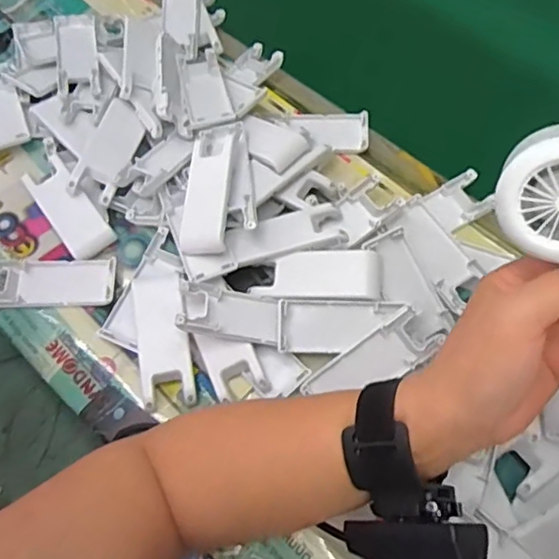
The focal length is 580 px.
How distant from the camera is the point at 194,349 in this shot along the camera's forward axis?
447 mm

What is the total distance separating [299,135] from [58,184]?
0.702 ft

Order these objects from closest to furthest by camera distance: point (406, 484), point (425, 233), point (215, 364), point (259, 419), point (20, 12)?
point (406, 484) → point (259, 419) → point (215, 364) → point (425, 233) → point (20, 12)

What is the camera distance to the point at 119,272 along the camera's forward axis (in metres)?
0.475

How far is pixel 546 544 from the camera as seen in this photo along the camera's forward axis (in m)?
0.386

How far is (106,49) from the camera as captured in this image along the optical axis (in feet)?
1.813

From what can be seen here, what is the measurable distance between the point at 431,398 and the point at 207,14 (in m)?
0.457

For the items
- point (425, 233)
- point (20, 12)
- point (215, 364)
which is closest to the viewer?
point (215, 364)

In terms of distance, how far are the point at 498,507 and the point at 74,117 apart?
1.513 ft

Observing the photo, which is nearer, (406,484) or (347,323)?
(406,484)

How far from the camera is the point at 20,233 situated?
49.1 centimetres

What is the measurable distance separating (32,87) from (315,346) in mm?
351

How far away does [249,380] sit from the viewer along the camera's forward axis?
0.444 m

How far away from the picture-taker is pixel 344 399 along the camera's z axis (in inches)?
12.77

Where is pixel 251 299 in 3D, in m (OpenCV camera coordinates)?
(-0.022, 0.015, 0.453)

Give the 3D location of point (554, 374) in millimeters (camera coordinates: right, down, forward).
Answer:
(146, 50, 316)

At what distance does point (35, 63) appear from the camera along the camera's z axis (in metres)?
0.545

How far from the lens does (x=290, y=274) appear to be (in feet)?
1.501

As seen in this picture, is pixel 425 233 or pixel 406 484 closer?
pixel 406 484

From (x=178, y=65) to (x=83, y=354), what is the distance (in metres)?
0.279

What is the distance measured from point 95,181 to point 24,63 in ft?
0.545

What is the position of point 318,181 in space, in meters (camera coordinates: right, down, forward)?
(0.033, -0.085, 0.494)

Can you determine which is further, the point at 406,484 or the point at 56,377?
the point at 56,377
